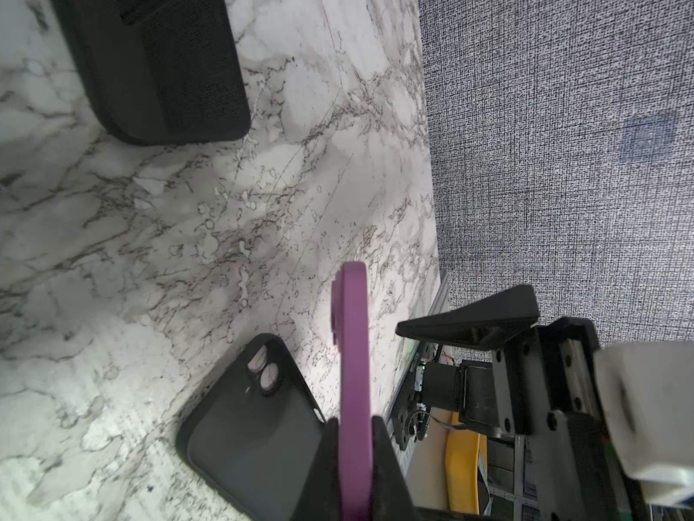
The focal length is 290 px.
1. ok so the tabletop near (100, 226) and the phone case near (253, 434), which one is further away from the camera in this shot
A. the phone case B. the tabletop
A.
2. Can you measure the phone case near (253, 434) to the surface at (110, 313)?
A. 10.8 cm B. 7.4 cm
A.
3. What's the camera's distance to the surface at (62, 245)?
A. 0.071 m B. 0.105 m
B.
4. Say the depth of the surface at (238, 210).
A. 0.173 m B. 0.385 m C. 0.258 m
A.
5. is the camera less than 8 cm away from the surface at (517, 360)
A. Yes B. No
B.
